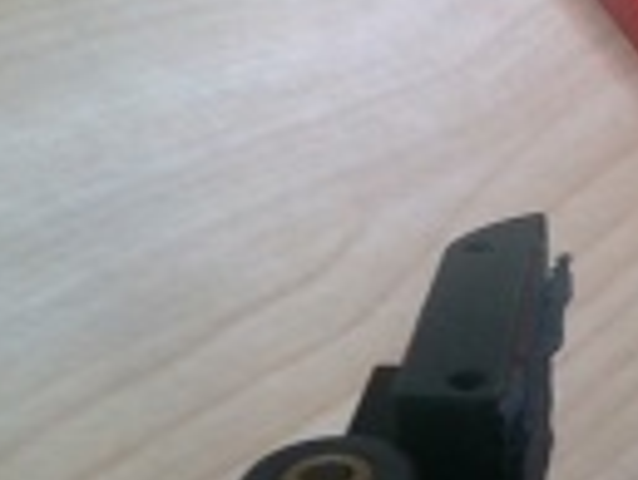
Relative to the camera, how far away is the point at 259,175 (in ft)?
0.592

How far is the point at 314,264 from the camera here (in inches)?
7.02

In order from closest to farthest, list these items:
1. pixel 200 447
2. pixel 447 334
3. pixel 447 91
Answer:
pixel 447 334 < pixel 200 447 < pixel 447 91

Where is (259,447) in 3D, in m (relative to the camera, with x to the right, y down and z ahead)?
(-0.008, 0.032, 0.170)

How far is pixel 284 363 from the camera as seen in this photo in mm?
174

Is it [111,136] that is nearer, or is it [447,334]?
[447,334]

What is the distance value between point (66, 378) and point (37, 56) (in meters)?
0.049

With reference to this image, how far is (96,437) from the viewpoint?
0.548 feet

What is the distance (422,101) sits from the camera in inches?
7.41

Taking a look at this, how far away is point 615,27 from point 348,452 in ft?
0.472

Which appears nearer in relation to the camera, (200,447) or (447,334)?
(447,334)

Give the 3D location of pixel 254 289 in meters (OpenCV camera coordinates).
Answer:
(-0.009, 0.008, 0.176)

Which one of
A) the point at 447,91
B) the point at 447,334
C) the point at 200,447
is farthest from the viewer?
the point at 447,91

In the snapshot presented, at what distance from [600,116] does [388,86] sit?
0.040 meters

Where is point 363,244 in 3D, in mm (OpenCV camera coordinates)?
(8, 1, 180)

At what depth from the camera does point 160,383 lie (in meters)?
0.170

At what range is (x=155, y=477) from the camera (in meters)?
0.167

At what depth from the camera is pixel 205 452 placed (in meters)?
0.169

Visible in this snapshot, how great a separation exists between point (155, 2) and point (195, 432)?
6.8 cm

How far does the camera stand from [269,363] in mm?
173

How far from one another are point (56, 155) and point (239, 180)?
0.026 meters
